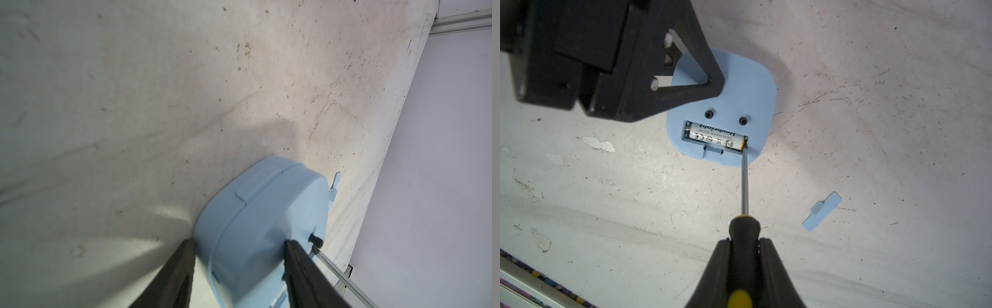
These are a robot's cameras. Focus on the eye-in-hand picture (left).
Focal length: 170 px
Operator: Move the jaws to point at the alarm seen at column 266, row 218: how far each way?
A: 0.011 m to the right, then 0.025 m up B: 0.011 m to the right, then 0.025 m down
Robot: A
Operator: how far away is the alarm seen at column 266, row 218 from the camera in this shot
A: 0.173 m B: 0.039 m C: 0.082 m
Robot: C
